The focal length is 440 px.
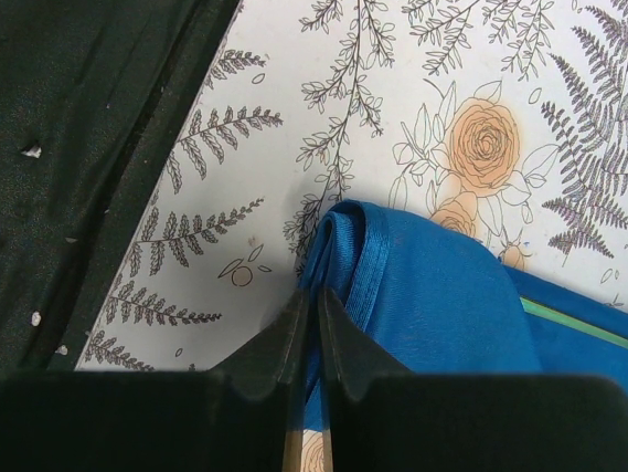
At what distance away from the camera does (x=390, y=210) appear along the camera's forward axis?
157 millimetres

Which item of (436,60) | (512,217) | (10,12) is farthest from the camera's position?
(512,217)

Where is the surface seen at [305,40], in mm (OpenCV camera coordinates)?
(-3, -68, 152)

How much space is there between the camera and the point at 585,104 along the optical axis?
0.672 feet

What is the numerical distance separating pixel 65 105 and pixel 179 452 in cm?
12.9

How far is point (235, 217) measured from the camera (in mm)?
150

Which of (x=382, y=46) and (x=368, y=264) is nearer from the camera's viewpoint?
(x=368, y=264)

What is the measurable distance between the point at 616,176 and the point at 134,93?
0.746 feet

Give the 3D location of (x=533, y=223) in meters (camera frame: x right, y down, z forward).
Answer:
(0.103, -0.006, 0.201)

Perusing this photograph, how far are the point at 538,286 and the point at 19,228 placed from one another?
0.662ft

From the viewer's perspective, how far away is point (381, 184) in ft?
0.555

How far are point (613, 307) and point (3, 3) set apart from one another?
0.896ft

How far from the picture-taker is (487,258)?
6.70 inches

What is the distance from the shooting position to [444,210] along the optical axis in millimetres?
182

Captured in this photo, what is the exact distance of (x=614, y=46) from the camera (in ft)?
0.680

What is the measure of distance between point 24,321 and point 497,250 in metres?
0.184

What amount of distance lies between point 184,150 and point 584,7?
191 mm

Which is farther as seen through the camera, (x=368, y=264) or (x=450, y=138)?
(x=450, y=138)

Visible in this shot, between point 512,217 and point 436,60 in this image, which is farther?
point 512,217

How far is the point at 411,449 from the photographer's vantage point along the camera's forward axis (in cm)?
3.0

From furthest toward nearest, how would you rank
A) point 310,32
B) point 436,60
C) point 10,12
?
point 436,60 > point 310,32 > point 10,12

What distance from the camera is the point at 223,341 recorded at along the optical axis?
0.504 ft

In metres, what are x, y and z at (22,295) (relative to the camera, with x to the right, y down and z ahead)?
(-0.088, 0.018, 0.129)
